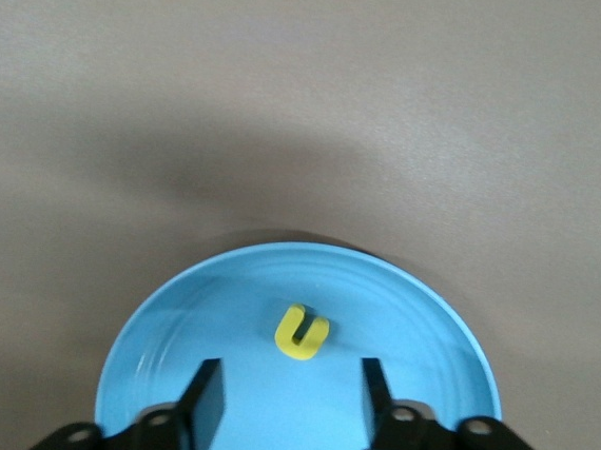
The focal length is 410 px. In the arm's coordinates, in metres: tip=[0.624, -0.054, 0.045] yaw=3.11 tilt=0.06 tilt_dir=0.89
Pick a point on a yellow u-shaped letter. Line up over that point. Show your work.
Yellow u-shaped letter: at (301, 350)
Going straight down, the gripper lands at: (297, 341)
Offset right in the picture ≈ 0.002 m
Offset up in the picture ≈ -0.004 m
Picture right, in the arm's axes = (cos(yaw), sin(yaw)) = (cos(3.11), sin(3.11)) = (-1.000, 0.032)
Picture up, in the arm's axes = (-sin(yaw), cos(yaw)) = (-0.032, -1.000)
Move = offset right * picture right + offset up * picture up = 0.002 * (-1.000, 0.032) + (-0.004) * (-0.032, -1.000) = (-0.002, 0.004) m
Goal = tip + move = (0.624, -0.054) + (-0.002, 0.004) = (0.622, -0.050) m
Length of the move = sqrt((-0.002)^2 + 0.004^2) = 0.004 m
Lined up before moving (within 0.02 m)? 0.004 < 0.02, so yes
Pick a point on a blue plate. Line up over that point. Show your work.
Blue plate: at (190, 330)
Going straight down, the gripper lands at: (297, 341)
Offset right in the picture ≈ -0.054 m
Offset up in the picture ≈ 0.001 m
Picture right, in the arm's axes = (cos(yaw), sin(yaw)) = (cos(3.11), sin(3.11)) = (-1.000, 0.032)
Picture up, in the arm's axes = (-sin(yaw), cos(yaw)) = (-0.032, -1.000)
Move = offset right * picture right + offset up * picture up = -0.054 * (-1.000, 0.032) + 0.001 * (-0.032, -1.000) = (0.054, -0.003) m
Goal = tip + move = (0.624, -0.054) + (0.054, -0.003) = (0.678, -0.057) m
Length of the move = sqrt(0.054^2 + (-0.003)^2) = 0.054 m
Lined up before moving (within 0.02 m)? 0.054 >= 0.02, so no
